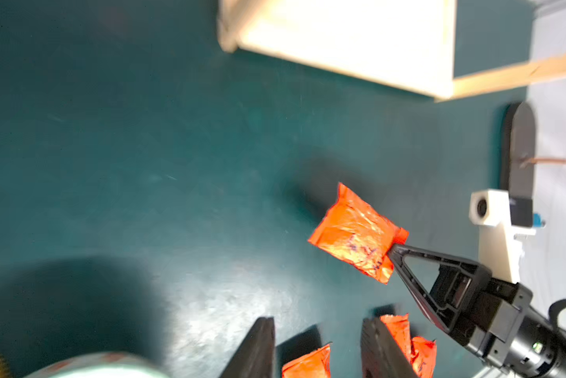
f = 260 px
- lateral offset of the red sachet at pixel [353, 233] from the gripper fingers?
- 2.9 centimeters right
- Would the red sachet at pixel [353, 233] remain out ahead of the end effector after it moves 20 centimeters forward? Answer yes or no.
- No
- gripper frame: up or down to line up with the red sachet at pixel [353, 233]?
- Down
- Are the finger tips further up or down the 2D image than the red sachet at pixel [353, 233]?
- Down
